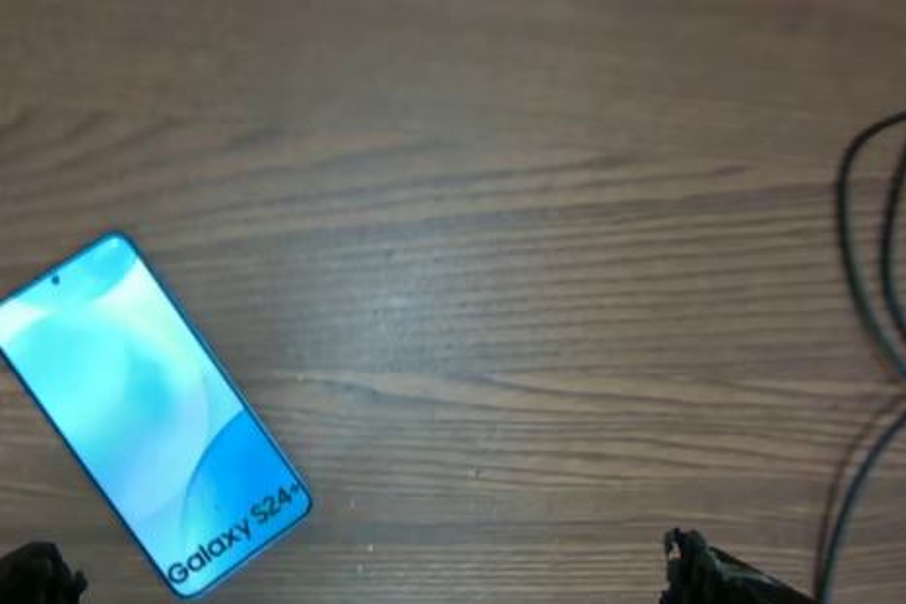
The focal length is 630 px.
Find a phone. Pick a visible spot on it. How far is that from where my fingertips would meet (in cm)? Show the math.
Where the fingertips would meet: at (368, 574), depth ~ 9.5 cm
Phone: at (107, 352), depth ~ 28.1 cm
Ahead = object depth - fingertip depth = 28.1 - 9.5 = 18.6 cm
Right of the fingertips ~ -11.8 cm
Down from the fingertips ~ -3.3 cm
Distance = sqrt(ahead**2 + right**2 + down**2) = sqrt(18.6**2 + (-11.8)**2 + (-3.3)**2) = 22.3 cm
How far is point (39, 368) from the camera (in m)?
0.277
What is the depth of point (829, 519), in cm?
34.3
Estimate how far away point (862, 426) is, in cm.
35.0
